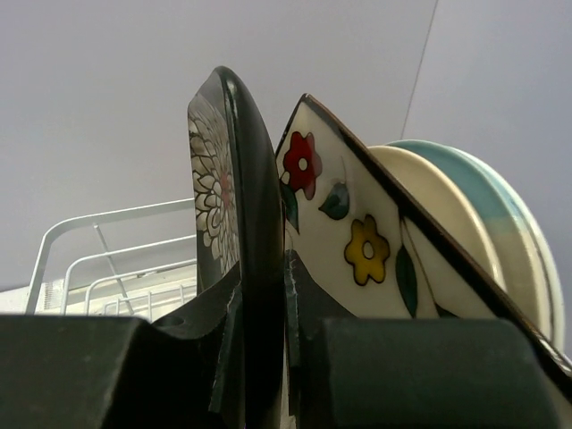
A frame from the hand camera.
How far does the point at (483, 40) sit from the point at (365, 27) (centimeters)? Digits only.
10.2
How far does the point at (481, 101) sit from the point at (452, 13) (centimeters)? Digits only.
8.5
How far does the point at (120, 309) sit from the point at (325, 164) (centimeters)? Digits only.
27.9
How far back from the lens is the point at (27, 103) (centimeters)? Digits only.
27.5
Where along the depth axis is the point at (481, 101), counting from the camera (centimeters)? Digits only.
30.8
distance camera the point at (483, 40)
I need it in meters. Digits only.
0.293
